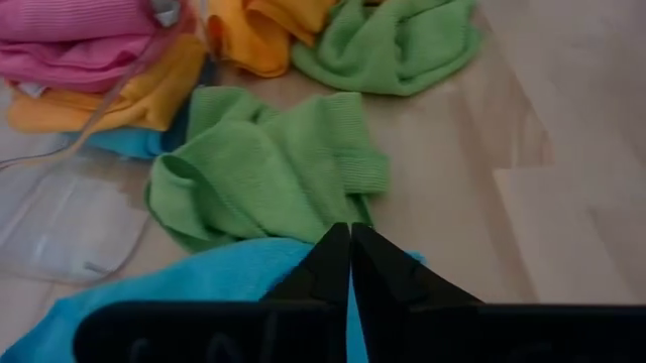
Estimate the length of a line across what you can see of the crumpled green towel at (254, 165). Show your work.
Physical span ~ 14.0 cm
Edge pixels: (150, 173), (385, 155)
Span in the image = sqrt((385 - 150)**2 + (173 - 155)**2) = 236 px
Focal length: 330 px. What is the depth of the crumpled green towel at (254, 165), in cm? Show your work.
Distance = focal length * physical span / span in the image = 330 * 14.0 / 236 = 19.6 cm
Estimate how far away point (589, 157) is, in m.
0.218
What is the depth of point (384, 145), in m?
0.247
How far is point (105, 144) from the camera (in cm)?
26.2
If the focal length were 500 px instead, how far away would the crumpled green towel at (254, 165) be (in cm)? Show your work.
Distance = focal length * physical span / span in the image = 500 * 14.0 / 236 = 29.7 cm
